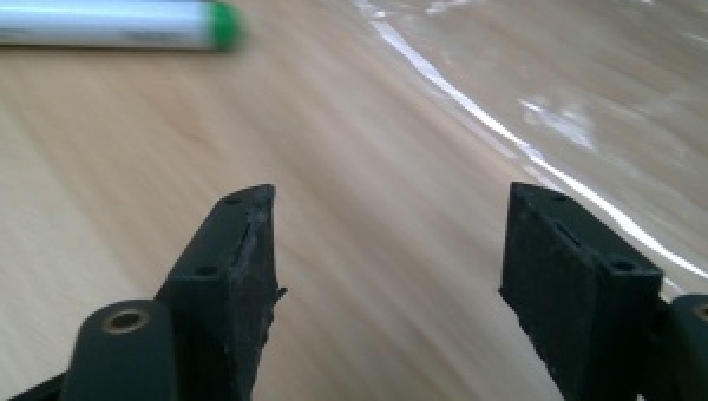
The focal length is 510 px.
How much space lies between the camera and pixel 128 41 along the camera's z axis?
16.6cm

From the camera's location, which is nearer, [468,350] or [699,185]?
[468,350]

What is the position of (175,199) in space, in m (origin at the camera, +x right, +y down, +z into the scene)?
(-0.050, 0.000, 0.144)

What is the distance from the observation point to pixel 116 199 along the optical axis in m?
0.143

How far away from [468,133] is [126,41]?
0.115 m

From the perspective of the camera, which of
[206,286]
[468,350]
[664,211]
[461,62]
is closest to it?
[206,286]

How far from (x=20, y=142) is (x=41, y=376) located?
0.230ft

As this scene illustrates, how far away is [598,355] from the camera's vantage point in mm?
74

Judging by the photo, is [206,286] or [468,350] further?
[468,350]

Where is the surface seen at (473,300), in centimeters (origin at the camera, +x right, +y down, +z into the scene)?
(3.1, 2.6, 13.5)

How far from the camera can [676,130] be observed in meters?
0.165

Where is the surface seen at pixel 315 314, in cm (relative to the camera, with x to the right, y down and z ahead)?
(-1.0, 2.9, 13.1)

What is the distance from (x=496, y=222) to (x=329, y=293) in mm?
52

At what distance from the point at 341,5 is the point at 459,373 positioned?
5.11 inches

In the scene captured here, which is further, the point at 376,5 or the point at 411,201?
the point at 376,5

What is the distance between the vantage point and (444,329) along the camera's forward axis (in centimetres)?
13.1

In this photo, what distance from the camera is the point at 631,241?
146 mm

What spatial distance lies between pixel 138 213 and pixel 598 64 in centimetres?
15.7

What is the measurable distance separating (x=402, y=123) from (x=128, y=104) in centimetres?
8.6

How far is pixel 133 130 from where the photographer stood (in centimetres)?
15.4

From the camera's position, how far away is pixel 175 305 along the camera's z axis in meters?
0.069

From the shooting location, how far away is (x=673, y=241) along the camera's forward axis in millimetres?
146

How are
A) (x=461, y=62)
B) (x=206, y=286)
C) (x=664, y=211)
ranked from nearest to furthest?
(x=206, y=286) → (x=664, y=211) → (x=461, y=62)
